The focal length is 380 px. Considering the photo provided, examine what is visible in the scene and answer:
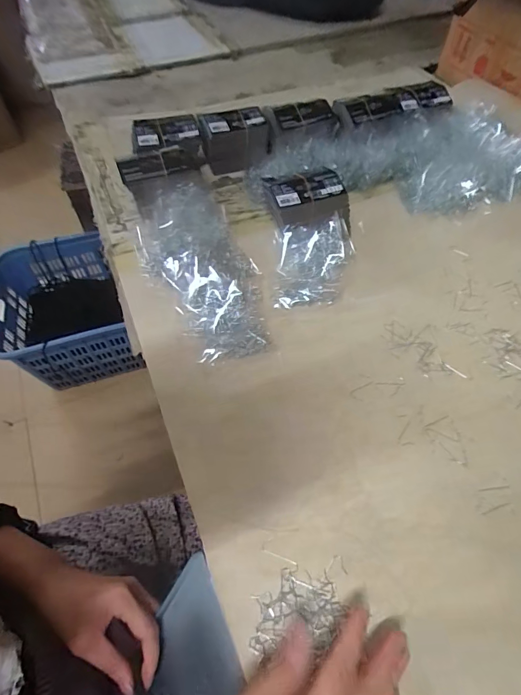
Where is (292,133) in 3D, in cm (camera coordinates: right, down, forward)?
(5.2, -34.3, 61.5)

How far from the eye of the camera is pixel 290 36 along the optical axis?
3.167 ft

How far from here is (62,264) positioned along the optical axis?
4.051 ft

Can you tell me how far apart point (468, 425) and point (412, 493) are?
0.323 feet

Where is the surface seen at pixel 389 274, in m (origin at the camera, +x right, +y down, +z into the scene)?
(0.172, -0.097, 0.513)

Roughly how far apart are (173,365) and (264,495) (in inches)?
6.95

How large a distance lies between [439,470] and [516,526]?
0.252ft

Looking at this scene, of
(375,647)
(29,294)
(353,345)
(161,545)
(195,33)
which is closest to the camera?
(375,647)

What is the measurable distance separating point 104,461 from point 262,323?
851 mm

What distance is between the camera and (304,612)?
311 millimetres

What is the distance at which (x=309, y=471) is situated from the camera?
1.222ft

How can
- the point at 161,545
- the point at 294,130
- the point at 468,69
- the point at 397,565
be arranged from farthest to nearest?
the point at 468,69, the point at 294,130, the point at 161,545, the point at 397,565

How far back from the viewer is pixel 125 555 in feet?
1.596

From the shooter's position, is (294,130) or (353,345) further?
(294,130)

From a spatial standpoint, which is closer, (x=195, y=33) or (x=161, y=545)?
(x=161, y=545)

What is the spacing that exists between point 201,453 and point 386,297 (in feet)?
0.988

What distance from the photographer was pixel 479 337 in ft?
1.513

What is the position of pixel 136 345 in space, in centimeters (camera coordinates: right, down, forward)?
(-15.2, -0.3, 47.1)

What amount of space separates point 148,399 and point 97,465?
0.231 m

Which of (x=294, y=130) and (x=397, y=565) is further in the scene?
(x=294, y=130)

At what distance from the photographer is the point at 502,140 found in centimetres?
60.6

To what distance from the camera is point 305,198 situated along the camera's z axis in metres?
0.505

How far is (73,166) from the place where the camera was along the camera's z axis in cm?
111.2
